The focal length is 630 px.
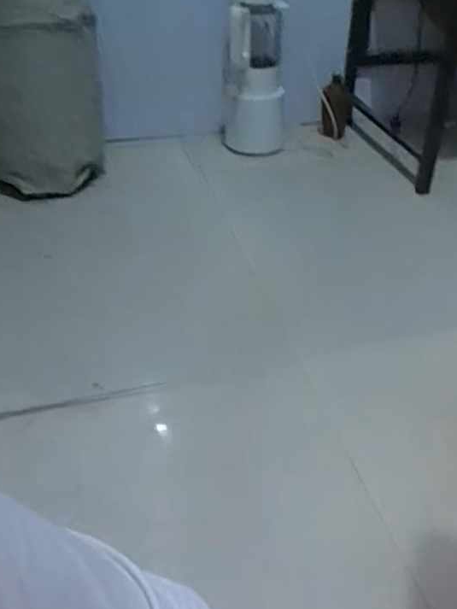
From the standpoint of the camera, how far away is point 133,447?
109.7 cm

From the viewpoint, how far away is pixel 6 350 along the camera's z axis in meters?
1.762

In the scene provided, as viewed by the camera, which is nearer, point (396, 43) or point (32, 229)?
point (32, 229)

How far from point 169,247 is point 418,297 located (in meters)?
0.827

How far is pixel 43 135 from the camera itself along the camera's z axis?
1.787 metres

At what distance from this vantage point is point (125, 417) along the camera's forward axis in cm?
110.6

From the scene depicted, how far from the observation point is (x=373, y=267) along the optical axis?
6.773 ft

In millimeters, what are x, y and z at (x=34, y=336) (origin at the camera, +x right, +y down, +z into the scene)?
(-533, 90, 1789)

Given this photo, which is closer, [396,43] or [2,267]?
[2,267]

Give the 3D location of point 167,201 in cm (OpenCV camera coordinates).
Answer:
(-17.7, -30.6, 191.7)

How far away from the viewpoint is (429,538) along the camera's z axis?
36.21 inches

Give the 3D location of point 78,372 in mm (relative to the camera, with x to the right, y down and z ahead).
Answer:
(-416, 193, 1785)

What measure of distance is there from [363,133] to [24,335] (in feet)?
4.109

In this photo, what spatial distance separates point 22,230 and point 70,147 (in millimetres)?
267

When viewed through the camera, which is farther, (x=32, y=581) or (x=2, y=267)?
(x=2, y=267)

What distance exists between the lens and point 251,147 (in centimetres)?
211.7

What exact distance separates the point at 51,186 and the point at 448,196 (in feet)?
3.745

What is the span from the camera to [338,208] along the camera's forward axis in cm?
209.2

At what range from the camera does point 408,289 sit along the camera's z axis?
2.030m

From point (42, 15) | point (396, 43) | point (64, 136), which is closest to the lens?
point (42, 15)

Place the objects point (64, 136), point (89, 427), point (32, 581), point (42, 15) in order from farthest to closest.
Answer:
point (64, 136)
point (42, 15)
point (89, 427)
point (32, 581)

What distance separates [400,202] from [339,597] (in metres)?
1.308

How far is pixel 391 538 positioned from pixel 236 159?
1544 mm
